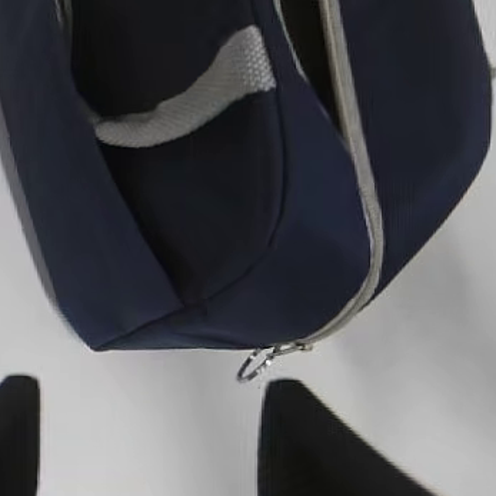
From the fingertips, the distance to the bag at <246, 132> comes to 12.0 cm.
